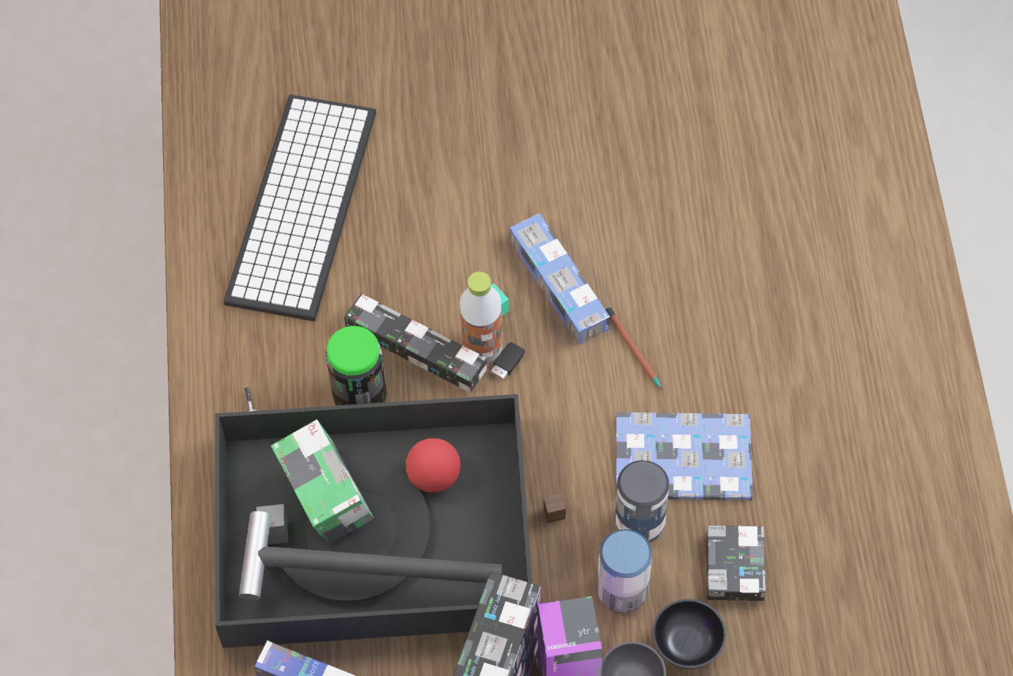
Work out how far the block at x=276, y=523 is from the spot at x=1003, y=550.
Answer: About 0.94 meters apart.
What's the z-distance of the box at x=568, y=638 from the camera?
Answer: The depth is 2.67 meters.
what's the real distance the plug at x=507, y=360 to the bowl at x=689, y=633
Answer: It's about 0.46 meters.
